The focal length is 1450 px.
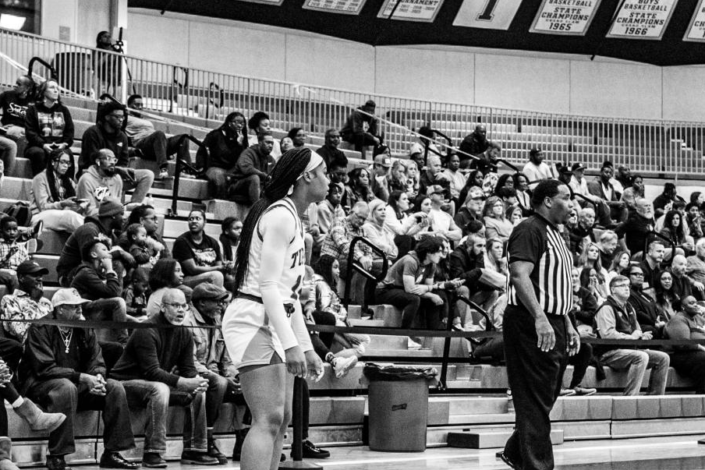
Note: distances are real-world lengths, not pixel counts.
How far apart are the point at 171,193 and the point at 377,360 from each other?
3.77m

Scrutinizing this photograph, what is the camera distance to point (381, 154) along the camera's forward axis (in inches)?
854

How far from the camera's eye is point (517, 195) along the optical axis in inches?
816

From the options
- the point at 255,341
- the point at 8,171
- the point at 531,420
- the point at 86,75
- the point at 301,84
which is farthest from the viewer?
the point at 301,84

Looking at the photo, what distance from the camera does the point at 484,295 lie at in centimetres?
1508

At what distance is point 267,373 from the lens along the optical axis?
5.94 m

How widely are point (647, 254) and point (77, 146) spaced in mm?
7101

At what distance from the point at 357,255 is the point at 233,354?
8.98 meters

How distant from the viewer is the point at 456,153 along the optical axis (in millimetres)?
22024

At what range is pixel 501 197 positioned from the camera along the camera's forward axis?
64.6ft

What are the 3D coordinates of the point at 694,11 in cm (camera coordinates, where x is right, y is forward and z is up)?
(712, 3145, 469)

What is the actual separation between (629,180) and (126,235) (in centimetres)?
1409

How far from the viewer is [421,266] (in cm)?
1459

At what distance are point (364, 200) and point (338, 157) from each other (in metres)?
0.71

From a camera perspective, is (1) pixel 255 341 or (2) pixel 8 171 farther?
(2) pixel 8 171

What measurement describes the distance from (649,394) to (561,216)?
7.25 m

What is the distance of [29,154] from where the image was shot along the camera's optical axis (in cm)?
1399

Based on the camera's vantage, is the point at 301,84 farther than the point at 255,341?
Yes

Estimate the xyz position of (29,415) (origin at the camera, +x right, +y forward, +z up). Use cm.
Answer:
(-199, 883, -112)

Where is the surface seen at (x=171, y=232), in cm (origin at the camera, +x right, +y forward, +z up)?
(-186, 1494, 2)

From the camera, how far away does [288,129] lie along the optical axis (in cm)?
2535

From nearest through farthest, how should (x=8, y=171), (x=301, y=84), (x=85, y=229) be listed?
(x=85, y=229)
(x=8, y=171)
(x=301, y=84)
